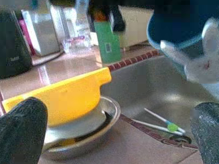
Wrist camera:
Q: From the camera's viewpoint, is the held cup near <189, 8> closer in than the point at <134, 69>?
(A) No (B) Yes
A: (B) Yes
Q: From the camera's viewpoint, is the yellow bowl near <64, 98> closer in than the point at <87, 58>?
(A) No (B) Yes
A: (B) Yes
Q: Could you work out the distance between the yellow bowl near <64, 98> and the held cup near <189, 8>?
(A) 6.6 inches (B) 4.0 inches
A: (A) 6.6 inches
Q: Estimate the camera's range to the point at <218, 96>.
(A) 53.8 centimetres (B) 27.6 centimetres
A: (A) 53.8 centimetres
